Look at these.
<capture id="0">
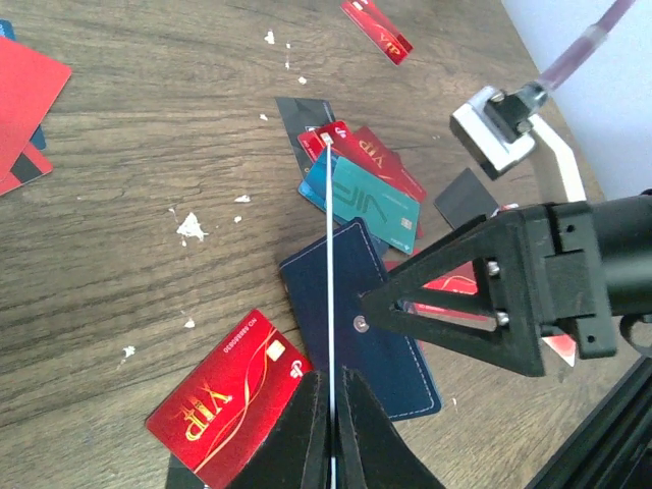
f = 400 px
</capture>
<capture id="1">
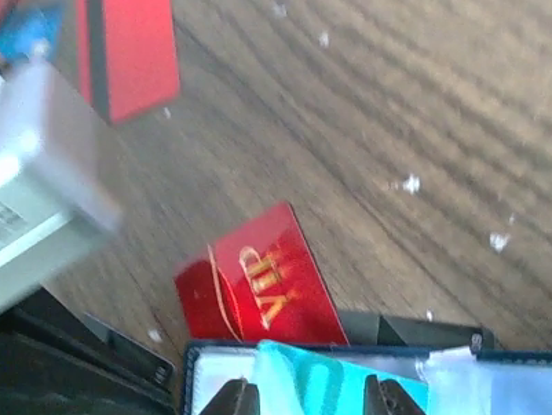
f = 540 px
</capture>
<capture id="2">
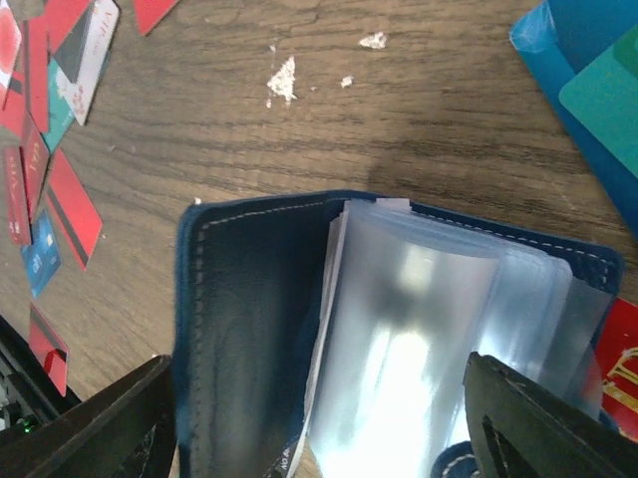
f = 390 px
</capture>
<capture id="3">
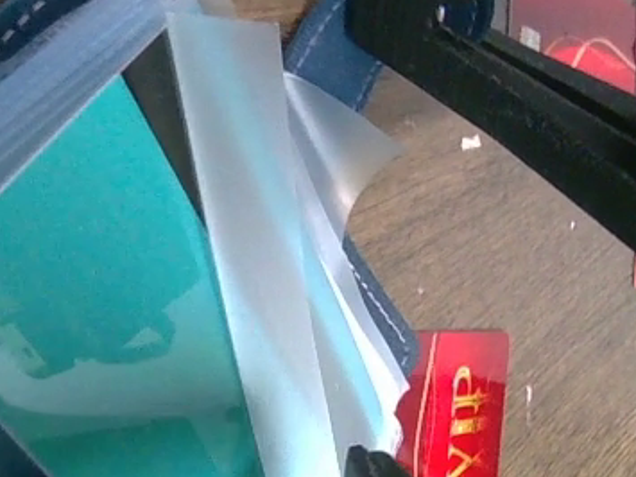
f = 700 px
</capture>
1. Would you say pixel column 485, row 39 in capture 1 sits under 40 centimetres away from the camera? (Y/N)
Y.
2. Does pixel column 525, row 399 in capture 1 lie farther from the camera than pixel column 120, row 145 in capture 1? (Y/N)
N.
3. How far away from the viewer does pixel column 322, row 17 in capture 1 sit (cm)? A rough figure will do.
Looks like 21 centimetres.
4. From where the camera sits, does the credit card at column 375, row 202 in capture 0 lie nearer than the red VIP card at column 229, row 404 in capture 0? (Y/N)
N.
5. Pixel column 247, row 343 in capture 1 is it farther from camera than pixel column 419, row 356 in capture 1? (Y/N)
Y.
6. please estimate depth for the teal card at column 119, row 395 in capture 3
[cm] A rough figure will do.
7 centimetres or so.
